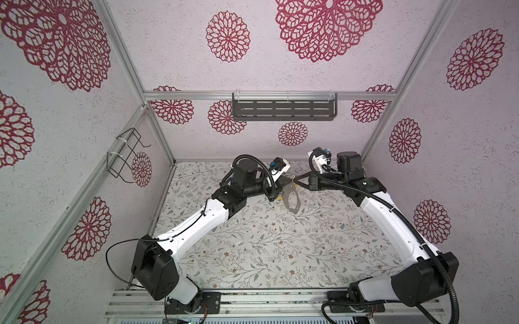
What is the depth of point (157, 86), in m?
0.928
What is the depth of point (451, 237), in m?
0.719
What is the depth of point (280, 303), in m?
0.769
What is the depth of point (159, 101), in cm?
97.9
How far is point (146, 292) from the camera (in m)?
0.795
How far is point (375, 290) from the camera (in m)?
0.583
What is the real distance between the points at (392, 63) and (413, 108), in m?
0.212
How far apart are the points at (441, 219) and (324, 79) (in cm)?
73.3
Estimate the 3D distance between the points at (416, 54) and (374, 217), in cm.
75.7
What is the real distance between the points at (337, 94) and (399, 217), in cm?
66.1
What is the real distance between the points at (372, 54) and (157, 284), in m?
1.084
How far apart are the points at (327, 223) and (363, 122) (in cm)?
58.2
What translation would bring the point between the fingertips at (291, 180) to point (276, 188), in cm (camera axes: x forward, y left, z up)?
-8.4, 5.9, -2.4
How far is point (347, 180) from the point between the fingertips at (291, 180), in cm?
19.3
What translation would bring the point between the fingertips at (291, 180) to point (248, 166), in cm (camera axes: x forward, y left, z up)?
-14.1, 14.4, 4.1
